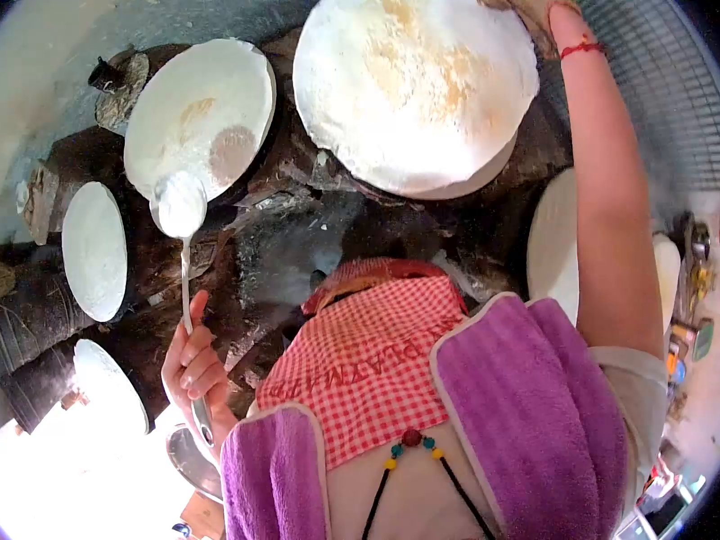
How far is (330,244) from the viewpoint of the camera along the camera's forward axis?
1.311 m

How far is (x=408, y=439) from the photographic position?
16.8 cm

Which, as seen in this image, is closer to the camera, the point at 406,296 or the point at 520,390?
the point at 520,390

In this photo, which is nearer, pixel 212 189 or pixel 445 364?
pixel 445 364

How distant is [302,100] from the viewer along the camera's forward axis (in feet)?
1.344

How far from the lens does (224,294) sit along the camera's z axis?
1216 mm

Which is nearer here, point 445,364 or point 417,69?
point 445,364

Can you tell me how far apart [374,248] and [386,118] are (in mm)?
950

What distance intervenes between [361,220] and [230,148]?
898 mm

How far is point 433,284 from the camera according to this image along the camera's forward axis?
0.984 feet

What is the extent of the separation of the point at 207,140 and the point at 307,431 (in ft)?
1.617

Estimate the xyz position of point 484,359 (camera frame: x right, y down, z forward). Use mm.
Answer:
(101, 71, 198)

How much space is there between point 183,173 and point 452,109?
0.395 meters

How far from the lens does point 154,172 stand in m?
0.421

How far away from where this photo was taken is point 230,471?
0.170 meters

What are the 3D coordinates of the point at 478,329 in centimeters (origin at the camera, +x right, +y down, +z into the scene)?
(10.4, 5.2, 22.3)

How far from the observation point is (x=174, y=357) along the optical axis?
0.803 ft

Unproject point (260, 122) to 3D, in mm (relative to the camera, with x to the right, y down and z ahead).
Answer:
(-170, -259, 412)

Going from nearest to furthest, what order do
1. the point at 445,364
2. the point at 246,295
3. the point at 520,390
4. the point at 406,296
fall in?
the point at 520,390 → the point at 445,364 → the point at 406,296 → the point at 246,295

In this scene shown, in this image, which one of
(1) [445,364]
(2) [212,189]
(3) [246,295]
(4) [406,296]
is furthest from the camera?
(3) [246,295]

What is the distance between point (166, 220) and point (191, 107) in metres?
0.265

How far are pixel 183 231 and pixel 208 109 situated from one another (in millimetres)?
262

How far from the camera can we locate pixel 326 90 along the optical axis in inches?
15.17
